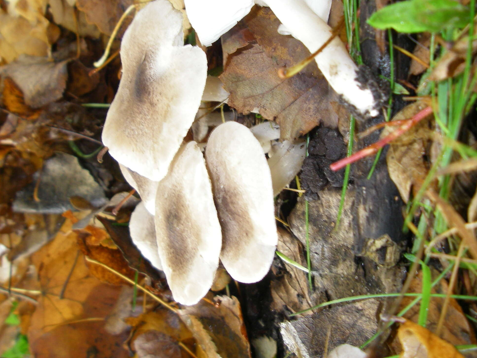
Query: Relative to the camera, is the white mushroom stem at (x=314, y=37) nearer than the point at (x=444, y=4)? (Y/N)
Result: N.
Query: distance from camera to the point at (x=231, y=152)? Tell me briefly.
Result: The z-distance from the camera to the point at (x=231, y=152) is 14.9 centimetres.
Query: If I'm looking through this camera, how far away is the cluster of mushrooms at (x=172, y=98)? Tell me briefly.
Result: The cluster of mushrooms at (x=172, y=98) has a depth from the camera of 14.9 centimetres.
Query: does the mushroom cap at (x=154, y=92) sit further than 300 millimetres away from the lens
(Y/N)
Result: N.
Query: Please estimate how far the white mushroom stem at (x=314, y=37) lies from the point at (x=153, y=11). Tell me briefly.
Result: Going straight from the white mushroom stem at (x=314, y=37) to the point at (x=153, y=11) covers 6.1 centimetres.
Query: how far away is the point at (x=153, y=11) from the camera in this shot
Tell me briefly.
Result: Seen from the camera, the point at (x=153, y=11) lies at a depth of 16.2 centimetres.
